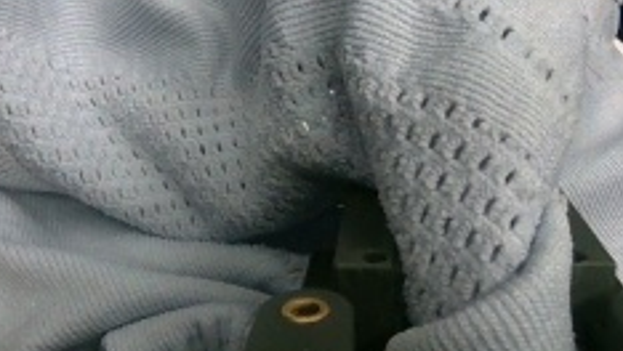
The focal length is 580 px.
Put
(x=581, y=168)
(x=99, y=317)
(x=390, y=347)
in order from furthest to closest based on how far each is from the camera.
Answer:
(x=581, y=168)
(x=99, y=317)
(x=390, y=347)

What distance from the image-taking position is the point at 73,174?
10.6 centimetres

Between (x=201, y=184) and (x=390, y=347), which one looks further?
(x=201, y=184)

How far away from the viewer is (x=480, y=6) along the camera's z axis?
0.269ft

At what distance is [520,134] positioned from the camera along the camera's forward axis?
0.075 m

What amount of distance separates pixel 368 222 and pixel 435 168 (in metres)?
0.017

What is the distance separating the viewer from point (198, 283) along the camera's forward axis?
103mm

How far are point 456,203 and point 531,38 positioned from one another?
0.027 metres

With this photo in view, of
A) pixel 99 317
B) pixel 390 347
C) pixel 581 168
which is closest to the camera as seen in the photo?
pixel 390 347

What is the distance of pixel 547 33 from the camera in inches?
3.22

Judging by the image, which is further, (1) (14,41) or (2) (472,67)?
(1) (14,41)

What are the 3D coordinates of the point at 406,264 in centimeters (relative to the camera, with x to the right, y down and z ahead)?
(1.3, 1.3, 8.0)

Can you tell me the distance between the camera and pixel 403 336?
0.072m

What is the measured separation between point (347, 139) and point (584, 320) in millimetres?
44

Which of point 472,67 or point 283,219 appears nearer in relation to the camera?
point 472,67

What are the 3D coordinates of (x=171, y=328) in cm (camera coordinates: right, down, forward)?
(-2.3, 2.5, 9.8)

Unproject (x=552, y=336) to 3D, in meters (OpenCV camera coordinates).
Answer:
(0.029, 0.019, 0.066)

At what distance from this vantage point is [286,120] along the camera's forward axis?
0.307ft

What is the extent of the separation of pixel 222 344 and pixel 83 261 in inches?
1.12

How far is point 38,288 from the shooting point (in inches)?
4.14

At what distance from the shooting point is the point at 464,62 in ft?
0.259

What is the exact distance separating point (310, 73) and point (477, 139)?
0.030 meters

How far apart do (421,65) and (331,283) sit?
0.115ft
